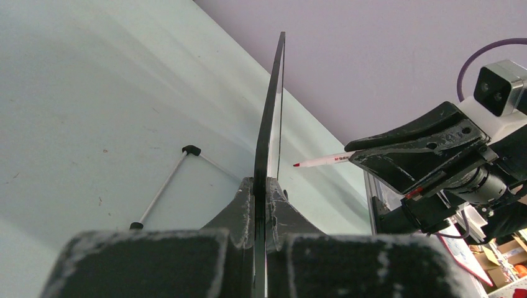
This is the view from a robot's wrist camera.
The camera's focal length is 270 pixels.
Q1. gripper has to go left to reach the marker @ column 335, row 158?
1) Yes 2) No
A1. 2) No

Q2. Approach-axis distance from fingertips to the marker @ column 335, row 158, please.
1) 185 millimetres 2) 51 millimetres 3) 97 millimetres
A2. 3) 97 millimetres

